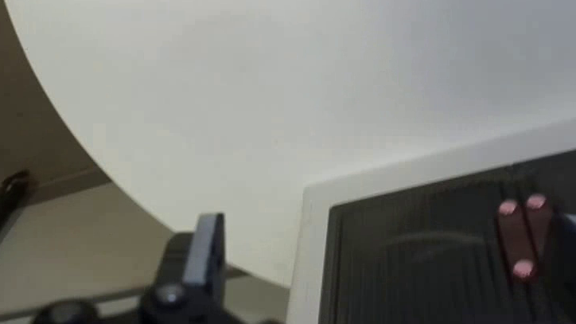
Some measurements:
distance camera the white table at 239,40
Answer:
58.4 cm
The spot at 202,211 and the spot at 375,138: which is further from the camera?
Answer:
the spot at 202,211
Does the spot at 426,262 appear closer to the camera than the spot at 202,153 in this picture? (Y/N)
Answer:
Y
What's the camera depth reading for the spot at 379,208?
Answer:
60.9 cm
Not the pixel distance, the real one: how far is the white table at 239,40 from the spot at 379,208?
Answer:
22.3 cm
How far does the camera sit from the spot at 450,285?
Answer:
50.0 cm
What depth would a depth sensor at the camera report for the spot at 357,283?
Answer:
54.5 cm
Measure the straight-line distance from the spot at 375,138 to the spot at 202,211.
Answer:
25.1 cm
